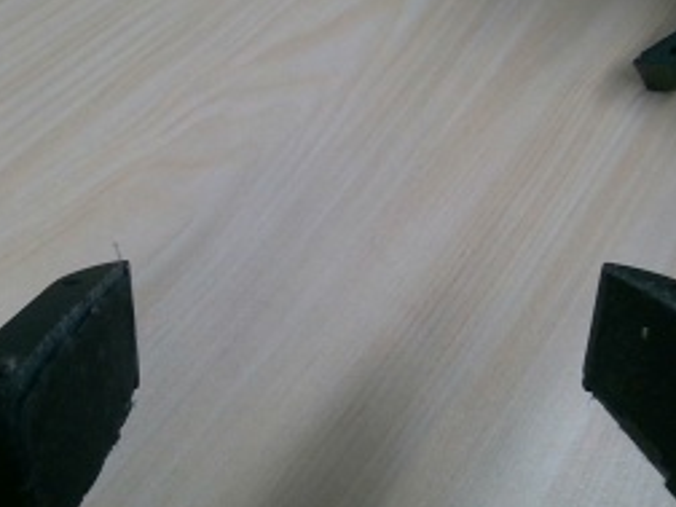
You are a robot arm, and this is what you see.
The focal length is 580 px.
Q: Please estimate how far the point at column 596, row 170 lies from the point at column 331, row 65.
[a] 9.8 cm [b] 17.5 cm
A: [a]
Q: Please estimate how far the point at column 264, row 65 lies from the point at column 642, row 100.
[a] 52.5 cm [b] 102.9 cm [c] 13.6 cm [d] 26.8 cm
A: [c]
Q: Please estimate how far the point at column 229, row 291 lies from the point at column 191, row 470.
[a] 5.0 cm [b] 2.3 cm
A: [a]
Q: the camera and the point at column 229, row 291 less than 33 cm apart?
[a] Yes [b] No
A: [a]
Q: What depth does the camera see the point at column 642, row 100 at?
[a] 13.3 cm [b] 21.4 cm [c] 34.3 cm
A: [b]
